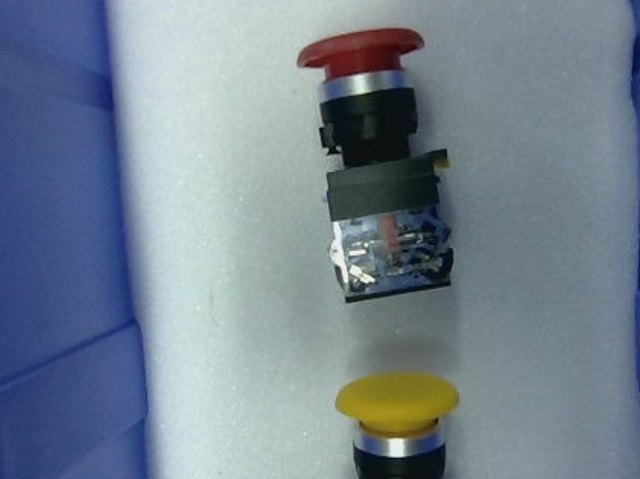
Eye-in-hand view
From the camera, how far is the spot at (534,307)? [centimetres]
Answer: 23.2 centimetres
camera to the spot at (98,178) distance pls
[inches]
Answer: 9.0 inches
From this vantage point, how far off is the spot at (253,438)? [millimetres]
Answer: 244 millimetres
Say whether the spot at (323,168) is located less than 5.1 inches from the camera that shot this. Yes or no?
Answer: no
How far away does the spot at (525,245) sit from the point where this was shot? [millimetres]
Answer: 231 millimetres
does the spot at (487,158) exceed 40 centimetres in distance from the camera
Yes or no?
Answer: no
